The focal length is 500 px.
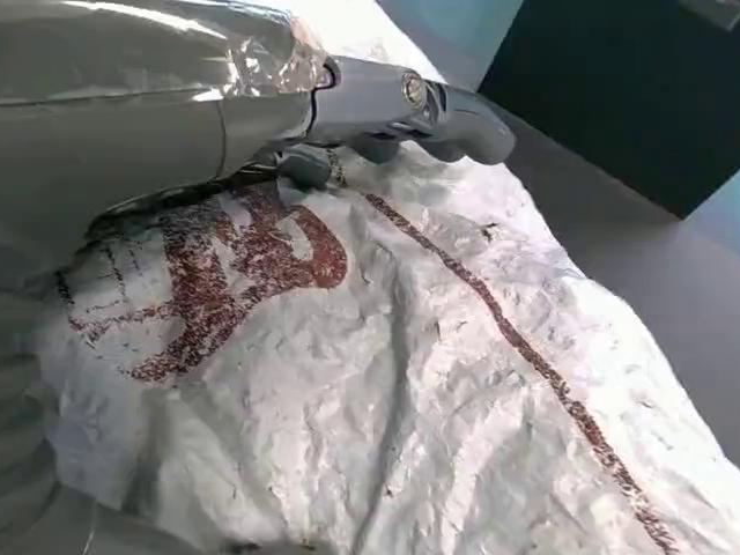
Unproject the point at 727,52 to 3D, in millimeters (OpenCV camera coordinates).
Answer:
(171, -108, 231)

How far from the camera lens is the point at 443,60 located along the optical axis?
0.337 m

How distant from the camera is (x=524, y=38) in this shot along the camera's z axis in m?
0.277

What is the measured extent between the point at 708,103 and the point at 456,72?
5.97 inches

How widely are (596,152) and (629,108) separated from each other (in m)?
0.030

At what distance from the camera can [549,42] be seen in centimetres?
27.1

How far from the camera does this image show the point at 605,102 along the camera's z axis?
0.272 meters

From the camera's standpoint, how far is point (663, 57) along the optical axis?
24.6 cm

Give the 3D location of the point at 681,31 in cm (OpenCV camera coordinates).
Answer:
(15.2, -12.0, 23.6)

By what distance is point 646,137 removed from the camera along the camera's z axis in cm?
26.9

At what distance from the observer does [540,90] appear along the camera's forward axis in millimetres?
287

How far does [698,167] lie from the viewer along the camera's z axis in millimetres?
264

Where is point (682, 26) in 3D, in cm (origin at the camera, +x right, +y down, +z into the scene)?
(15.2, -12.2, 23.4)

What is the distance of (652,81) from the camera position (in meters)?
0.254
